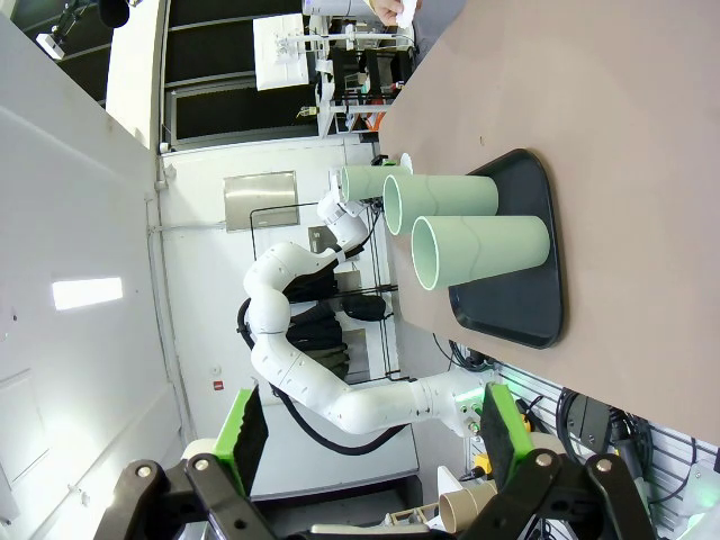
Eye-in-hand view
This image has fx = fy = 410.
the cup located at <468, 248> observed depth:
43.8 centimetres
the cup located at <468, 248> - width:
7.2 centimetres
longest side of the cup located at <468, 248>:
17.2 centimetres
